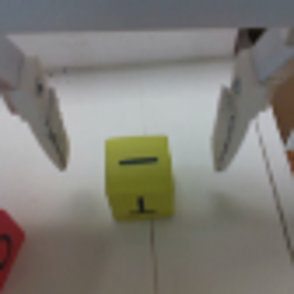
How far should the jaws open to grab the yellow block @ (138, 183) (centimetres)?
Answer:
3.2
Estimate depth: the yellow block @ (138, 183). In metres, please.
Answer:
0.185
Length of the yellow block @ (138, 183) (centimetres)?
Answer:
4.5
